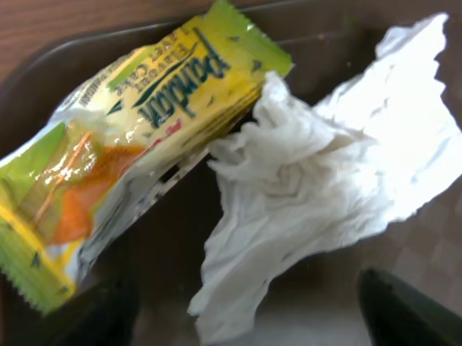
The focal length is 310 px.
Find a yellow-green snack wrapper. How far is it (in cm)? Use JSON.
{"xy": [59, 197], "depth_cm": 10.8}
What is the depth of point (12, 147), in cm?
13.0
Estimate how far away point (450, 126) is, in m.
0.118
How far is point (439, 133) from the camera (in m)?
0.117
